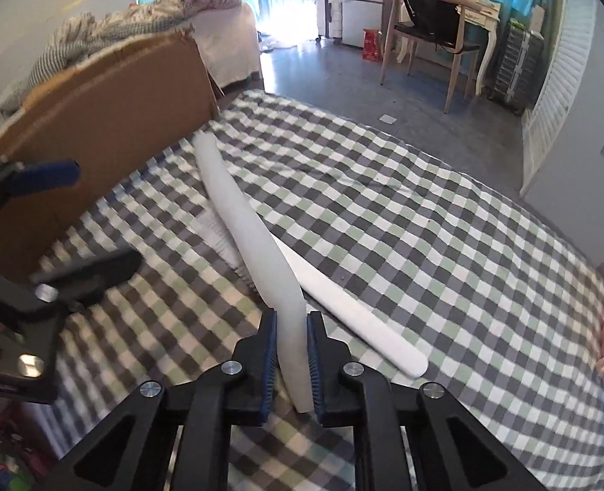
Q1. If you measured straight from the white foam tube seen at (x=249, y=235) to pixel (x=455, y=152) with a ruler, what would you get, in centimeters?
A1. 124.2 centimeters

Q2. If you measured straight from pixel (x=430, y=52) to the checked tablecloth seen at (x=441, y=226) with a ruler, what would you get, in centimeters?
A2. 258.0 centimeters

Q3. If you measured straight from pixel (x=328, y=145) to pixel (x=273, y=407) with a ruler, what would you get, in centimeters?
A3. 19.2 centimeters

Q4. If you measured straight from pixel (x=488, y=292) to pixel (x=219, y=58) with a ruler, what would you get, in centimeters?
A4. 156.7 centimeters

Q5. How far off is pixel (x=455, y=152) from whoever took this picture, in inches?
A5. 40.8 inches

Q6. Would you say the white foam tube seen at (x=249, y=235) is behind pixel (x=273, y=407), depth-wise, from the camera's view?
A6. Yep

